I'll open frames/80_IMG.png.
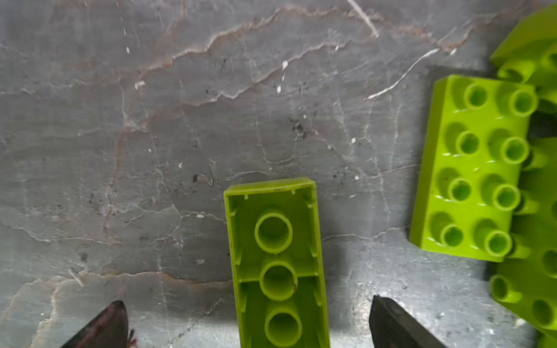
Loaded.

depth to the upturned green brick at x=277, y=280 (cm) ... 10.0
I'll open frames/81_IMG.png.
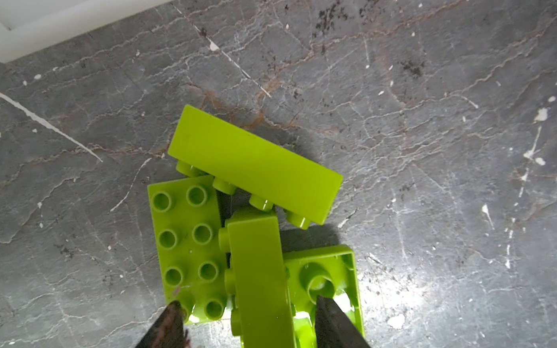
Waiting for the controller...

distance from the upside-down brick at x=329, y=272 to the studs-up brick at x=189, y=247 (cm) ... 6.4
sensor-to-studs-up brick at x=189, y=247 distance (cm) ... 11.9
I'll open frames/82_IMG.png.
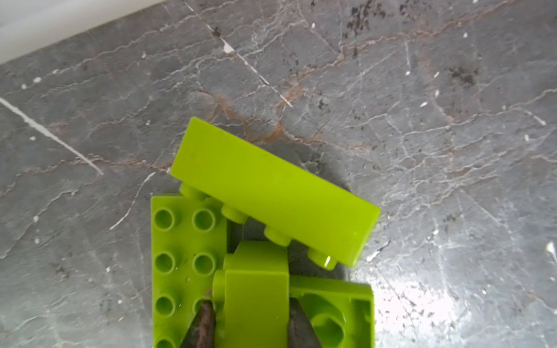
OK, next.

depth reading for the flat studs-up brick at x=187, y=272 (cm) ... 10.5
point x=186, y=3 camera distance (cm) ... 11.0
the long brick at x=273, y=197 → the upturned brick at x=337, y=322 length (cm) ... 5.2
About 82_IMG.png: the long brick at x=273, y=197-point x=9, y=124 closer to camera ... long brick at x=273, y=197
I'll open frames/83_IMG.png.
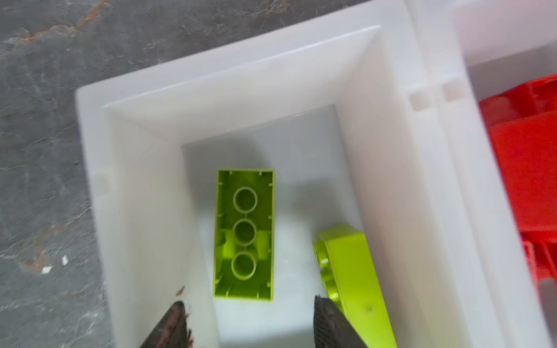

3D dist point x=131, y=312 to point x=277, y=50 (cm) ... 9.8
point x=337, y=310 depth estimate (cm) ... 8.9
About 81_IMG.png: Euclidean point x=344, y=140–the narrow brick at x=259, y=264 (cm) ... 6.8
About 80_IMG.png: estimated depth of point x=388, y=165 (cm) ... 11.6
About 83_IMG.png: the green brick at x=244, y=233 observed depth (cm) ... 14.3
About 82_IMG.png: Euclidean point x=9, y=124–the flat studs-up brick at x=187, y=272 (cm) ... 10.7
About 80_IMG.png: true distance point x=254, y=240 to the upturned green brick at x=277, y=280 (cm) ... 1.7
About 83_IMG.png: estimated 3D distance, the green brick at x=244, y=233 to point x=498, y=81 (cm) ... 16.4
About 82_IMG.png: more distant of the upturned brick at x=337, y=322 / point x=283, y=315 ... upturned brick at x=337, y=322
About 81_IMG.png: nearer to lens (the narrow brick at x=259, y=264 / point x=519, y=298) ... narrow brick at x=259, y=264
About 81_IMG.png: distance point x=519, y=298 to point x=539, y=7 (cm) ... 12.8
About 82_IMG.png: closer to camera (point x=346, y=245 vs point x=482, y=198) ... point x=346, y=245
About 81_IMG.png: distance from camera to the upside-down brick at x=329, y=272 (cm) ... 12.3
